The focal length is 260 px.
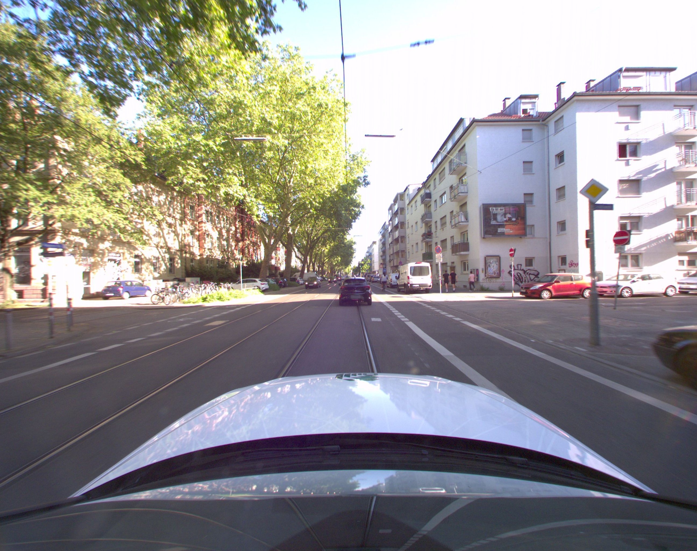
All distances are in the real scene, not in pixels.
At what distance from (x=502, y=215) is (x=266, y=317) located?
20.7m

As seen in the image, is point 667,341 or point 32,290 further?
point 32,290

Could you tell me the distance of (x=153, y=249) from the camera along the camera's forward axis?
1096 inches

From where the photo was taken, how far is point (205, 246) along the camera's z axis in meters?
36.8

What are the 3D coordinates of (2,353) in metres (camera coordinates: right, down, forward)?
(-8.23, 1.85, 6.12)

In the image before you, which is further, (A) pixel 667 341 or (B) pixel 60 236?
(B) pixel 60 236

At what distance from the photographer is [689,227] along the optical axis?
1852cm

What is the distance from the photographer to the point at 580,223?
19.2 meters

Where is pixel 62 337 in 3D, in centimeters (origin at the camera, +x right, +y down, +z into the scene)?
(-849, 184, 762)

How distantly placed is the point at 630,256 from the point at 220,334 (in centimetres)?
2730

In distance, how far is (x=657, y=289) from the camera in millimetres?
15225

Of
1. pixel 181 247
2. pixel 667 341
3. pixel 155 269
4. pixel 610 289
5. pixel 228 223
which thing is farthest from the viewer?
pixel 228 223

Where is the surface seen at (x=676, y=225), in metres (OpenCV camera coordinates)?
(23.86, -3.50, 19.27)

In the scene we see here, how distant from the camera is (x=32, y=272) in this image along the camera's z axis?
18.6m

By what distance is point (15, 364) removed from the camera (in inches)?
208

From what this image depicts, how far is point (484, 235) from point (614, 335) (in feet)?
54.6

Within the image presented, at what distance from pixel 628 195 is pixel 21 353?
32.0 meters

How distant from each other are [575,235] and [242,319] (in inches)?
921

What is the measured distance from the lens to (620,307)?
11.1 m

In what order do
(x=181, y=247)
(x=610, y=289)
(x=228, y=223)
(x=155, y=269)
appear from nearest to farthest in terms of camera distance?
(x=610, y=289) → (x=155, y=269) → (x=181, y=247) → (x=228, y=223)

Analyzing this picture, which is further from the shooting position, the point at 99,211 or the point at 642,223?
the point at 642,223

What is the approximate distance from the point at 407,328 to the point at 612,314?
7.61 metres

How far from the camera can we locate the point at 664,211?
19.3 meters
